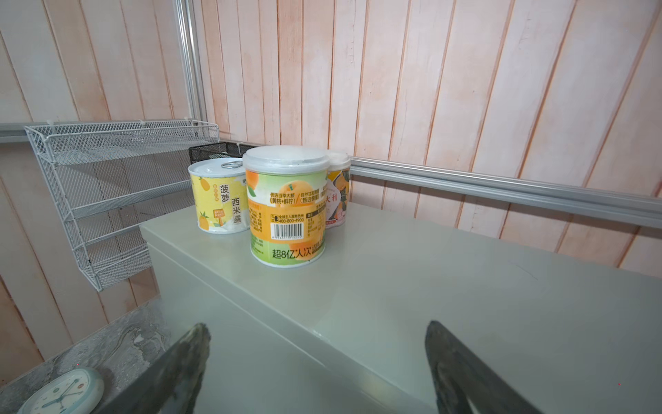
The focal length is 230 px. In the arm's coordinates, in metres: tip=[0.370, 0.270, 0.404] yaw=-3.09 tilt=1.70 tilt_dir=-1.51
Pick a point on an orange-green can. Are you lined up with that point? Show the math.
Orange-green can: pixel (286, 211)
Where the gripper would land if lowered vertically: (311, 410)
Gap right in the picture ≈ -0.021 m
Gap up in the picture ≈ 0.100 m
Picture right, in the arm's axes = (cos(yaw), sin(yaw)) = (cos(-3.09), sin(-3.09)) = (-0.999, -0.052)
Picture up, in the arm's axes = (-sin(yaw), cos(yaw)) = (0.052, -0.999)
Move = gap right * picture right + gap up * picture up = -0.021 * (-0.999, -0.052) + 0.100 * (0.052, -0.999) = (0.026, -0.099) m
New position = tip + move = (0.370, 0.270) + (0.026, -0.099) = (0.396, 0.171) m
Distance to move = sqrt(0.026^2 + (-0.099)^2) = 0.102 m
Lined up (within 0.02 m)? 0.102 >= 0.02, so no
